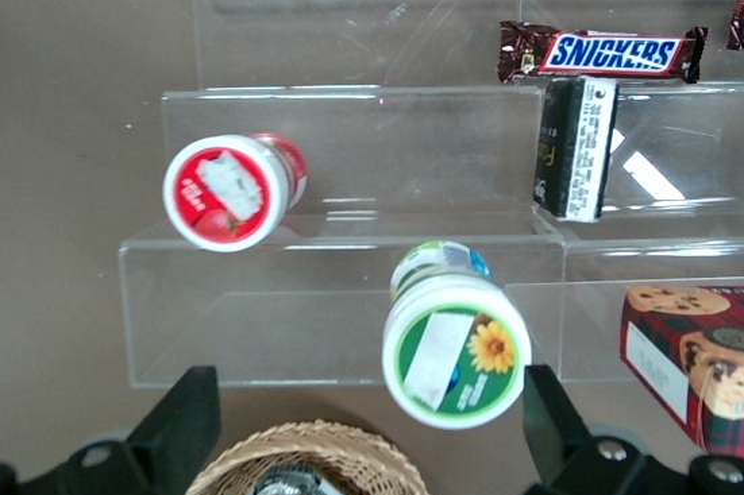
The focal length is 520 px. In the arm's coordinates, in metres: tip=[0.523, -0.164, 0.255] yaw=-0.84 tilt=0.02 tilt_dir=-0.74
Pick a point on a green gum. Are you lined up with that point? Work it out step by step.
Green gum: at (454, 348)
Where the gripper would land: (378, 322)
Offset right in the picture ≈ 0.028 m
Offset up in the picture ≈ -0.008 m
Picture right, in the arm's axes = (cos(yaw), sin(yaw)) = (cos(-0.84), sin(-0.84)) = (0.667, -0.745)
Picture up, in the arm's axes = (-sin(yaw), cos(yaw)) = (0.745, 0.667)
Move = offset right * picture right + offset up * picture up = 0.028 * (0.667, -0.745) + (-0.008) * (0.745, 0.667) = (0.013, -0.026) m
New position = tip + move = (0.523, -0.164) + (0.013, -0.026) = (0.536, -0.190) m
Distance to move = sqrt(0.013^2 + (-0.026)^2) = 0.029 m
Lined up (within 0.02 m)? 0.029 >= 0.02, so no
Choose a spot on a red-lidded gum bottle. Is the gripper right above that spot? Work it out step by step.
Red-lidded gum bottle: at (227, 193)
Where the gripper would land: (378, 322)
Offset right in the picture ≈ -0.070 m
Offset up in the picture ≈ 0.044 m
Picture right, in the arm's axes = (cos(yaw), sin(yaw)) = (cos(-0.84), sin(-0.84)) = (0.667, -0.745)
Picture up, in the arm's axes = (-sin(yaw), cos(yaw)) = (0.745, 0.667)
Move = offset right * picture right + offset up * picture up = -0.070 * (0.667, -0.745) + 0.044 * (0.745, 0.667) = (-0.014, 0.081) m
New position = tip + move = (0.523, -0.164) + (-0.014, 0.081) = (0.509, -0.083) m
Distance to move = sqrt((-0.014)^2 + 0.081^2) = 0.082 m
Lined up (within 0.02 m)? 0.082 >= 0.02, so no
